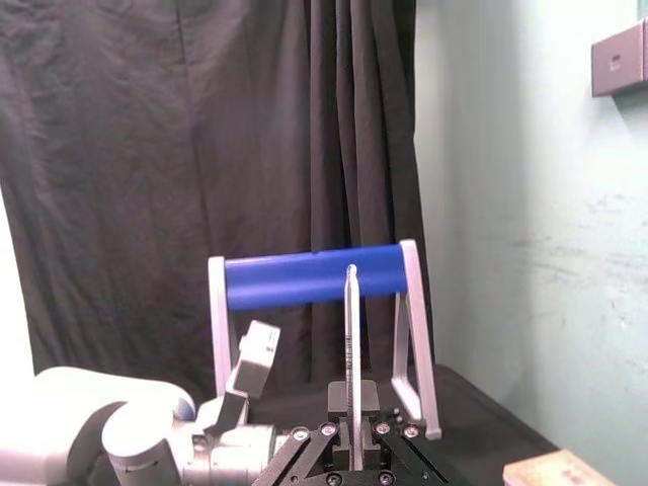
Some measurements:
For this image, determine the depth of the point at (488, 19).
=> 95.6 cm
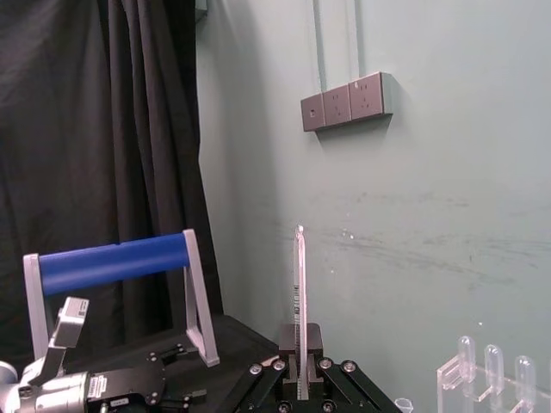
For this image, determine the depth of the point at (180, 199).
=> 103.9 cm
